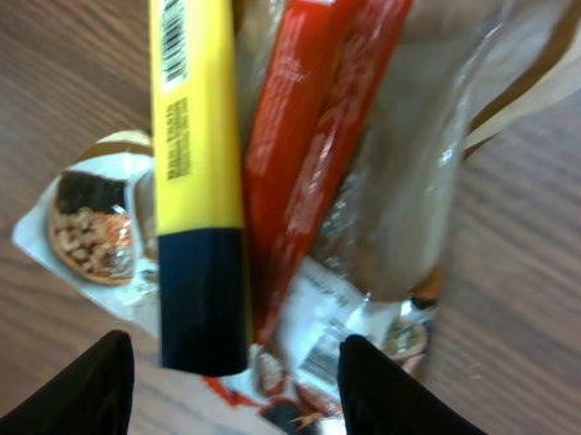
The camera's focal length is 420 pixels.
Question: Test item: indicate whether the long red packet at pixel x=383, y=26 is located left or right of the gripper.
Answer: right

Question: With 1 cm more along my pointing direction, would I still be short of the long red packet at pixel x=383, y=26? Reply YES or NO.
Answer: YES

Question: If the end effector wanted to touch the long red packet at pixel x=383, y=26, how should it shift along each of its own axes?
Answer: 3.0 cm right, 6.8 cm up and 2.2 cm forward

